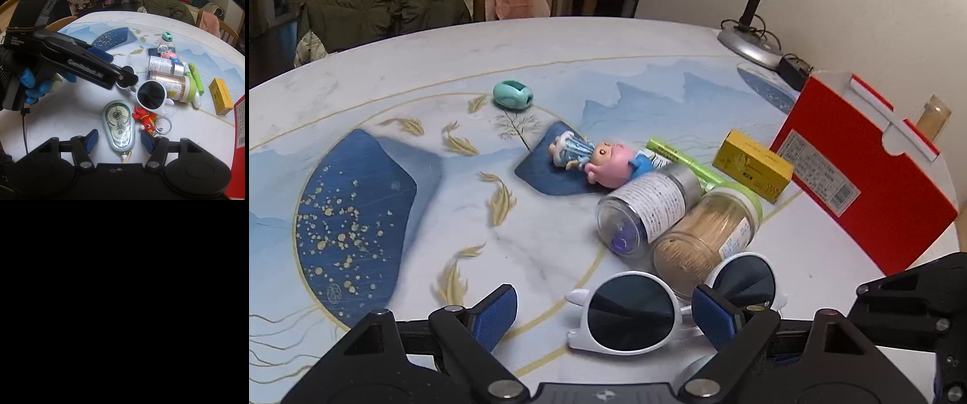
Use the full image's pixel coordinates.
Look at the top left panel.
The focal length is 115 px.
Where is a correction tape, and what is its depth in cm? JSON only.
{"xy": [119, 123], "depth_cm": 16.8}
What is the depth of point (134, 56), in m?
0.258
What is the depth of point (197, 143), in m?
0.151
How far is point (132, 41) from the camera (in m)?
0.294
